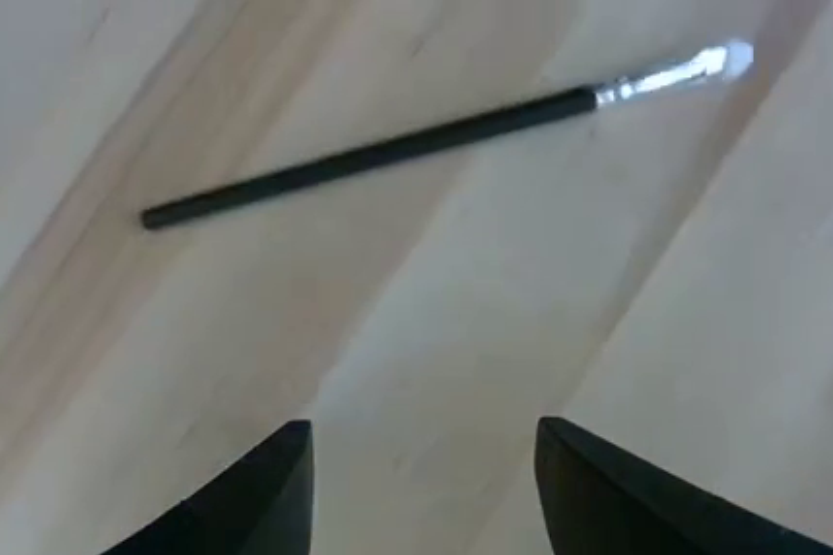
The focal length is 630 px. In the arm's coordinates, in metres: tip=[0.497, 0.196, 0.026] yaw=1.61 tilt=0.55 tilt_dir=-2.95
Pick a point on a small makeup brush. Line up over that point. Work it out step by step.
Small makeup brush: pixel (719, 65)
Where the gripper would land: (436, 454)
Gap right in the picture ≈ 0.065 m
Gap up in the picture ≈ 0.088 m
Picture right, in the arm's axes = (cos(yaw), sin(yaw)) = (cos(1.61), sin(1.61)) = (-0.039, 0.999)
Picture up, in the arm's axes = (-sin(yaw), cos(yaw)) = (-0.999, -0.039)
Move = gap right × picture right + gap up × picture up = 0.065 × (-0.039, 0.999) + 0.088 × (-0.999, -0.039) = (-0.090, 0.062) m
Target = tip + move = (0.497, 0.196) + (-0.090, 0.062) = (0.407, 0.258) m
Distance to move = √((-0.090)² + 0.062²) = 0.109 m
Lined up to begin with (within 0.02 m)? 0.109 ≥ 0.02, so no
